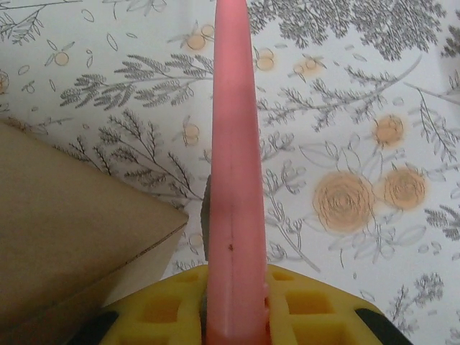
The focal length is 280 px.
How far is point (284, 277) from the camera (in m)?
0.082
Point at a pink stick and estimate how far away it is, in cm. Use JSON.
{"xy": [237, 313], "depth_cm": 5.8}
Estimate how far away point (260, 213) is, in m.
0.065
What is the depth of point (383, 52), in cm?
18.7
